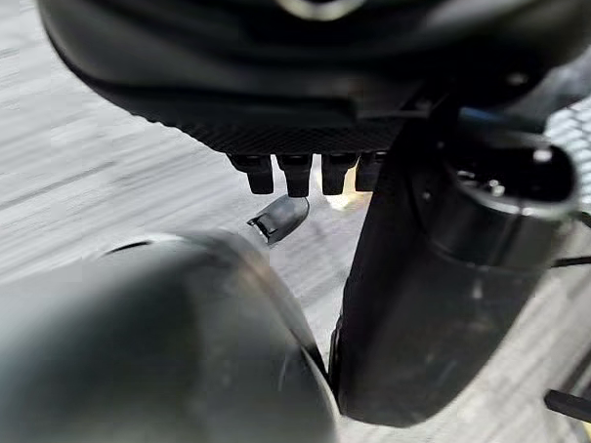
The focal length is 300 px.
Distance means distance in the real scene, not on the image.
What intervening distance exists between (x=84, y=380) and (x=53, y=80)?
73.7cm

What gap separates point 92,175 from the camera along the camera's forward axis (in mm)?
595

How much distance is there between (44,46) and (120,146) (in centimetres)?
25.6

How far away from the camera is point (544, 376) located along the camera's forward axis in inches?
27.47

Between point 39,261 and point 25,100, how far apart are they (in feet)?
1.026

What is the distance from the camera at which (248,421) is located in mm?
90

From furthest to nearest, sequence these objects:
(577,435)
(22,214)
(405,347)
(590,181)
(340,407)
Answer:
(577,435), (22,214), (590,181), (340,407), (405,347)

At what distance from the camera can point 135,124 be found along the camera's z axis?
0.629m

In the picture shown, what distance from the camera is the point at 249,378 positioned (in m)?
0.080

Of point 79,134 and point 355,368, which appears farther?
point 79,134

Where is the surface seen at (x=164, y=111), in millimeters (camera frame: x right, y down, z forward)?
(-28, -23, 66)

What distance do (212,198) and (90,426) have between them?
0.563 metres

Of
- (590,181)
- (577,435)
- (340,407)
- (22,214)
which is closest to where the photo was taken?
(340,407)

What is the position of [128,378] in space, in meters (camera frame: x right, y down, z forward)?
(-0.054, 0.050, 0.098)

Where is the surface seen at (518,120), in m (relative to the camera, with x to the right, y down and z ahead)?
(0.037, -0.017, 0.047)

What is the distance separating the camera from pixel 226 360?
0.264ft

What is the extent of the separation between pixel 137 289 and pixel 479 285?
136mm

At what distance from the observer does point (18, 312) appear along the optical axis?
155 millimetres

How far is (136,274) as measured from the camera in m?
0.147

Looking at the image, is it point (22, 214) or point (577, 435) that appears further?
point (577, 435)

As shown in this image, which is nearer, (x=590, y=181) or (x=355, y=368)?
(x=355, y=368)

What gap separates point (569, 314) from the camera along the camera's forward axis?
2.471ft

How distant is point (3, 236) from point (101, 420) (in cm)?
65.0
